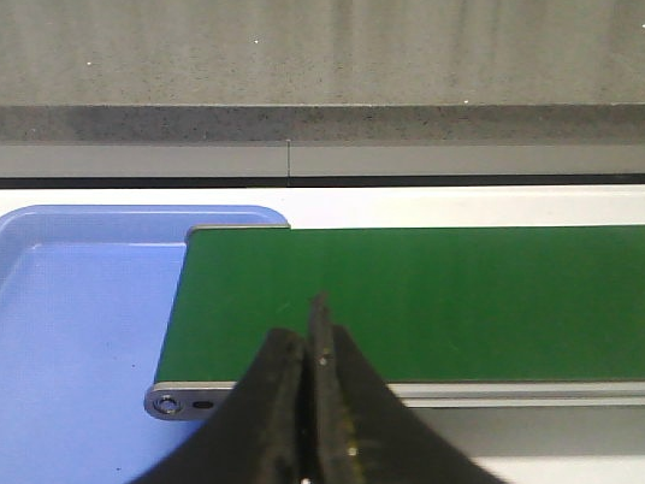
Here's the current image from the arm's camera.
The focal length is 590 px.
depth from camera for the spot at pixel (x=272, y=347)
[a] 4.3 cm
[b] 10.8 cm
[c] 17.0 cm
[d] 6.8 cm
b
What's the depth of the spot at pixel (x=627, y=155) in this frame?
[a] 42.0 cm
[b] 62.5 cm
b
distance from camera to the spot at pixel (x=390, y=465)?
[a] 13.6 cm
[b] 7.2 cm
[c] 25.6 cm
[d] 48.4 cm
b
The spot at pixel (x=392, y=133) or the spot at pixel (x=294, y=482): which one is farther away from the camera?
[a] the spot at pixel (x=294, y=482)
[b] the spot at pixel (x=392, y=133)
b
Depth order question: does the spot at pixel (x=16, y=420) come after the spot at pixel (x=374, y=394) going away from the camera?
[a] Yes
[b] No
a
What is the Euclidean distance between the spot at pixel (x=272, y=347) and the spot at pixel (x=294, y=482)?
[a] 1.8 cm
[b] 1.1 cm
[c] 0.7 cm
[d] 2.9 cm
d
